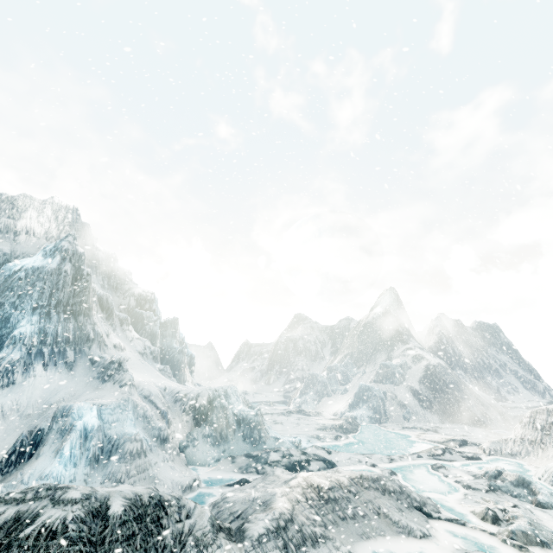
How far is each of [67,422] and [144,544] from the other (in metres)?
10.6

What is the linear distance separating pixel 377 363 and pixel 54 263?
211 ft

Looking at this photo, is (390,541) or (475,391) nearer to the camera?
(390,541)

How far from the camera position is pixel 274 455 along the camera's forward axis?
21.0m

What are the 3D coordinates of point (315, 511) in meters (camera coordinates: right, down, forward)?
(1.79, 10.67, 12.57)

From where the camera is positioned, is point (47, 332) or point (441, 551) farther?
point (47, 332)

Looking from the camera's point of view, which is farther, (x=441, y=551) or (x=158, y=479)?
(x=158, y=479)

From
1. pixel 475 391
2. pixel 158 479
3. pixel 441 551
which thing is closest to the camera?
pixel 441 551

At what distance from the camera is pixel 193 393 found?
25.2 meters

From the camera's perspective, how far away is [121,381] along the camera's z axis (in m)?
21.8

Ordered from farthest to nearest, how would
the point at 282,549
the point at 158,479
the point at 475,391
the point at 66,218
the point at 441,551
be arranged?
the point at 475,391 > the point at 66,218 > the point at 158,479 > the point at 441,551 > the point at 282,549

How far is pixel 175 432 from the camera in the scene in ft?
71.7

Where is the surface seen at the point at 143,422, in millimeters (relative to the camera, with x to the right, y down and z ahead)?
(-8972, 9848, 18703)

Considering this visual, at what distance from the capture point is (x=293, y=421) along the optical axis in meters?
41.6

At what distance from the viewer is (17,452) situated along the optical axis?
14.3 m

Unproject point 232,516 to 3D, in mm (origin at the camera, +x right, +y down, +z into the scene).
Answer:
(-1927, 10386, 11977)

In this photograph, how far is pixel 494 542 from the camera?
12266mm

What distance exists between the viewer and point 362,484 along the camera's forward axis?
15.1 m

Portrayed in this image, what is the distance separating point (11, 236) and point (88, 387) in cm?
2292

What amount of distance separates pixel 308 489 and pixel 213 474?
828 centimetres

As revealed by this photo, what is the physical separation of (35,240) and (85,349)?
18393 millimetres

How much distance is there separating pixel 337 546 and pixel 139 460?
11.0 meters

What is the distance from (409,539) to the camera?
1202 cm
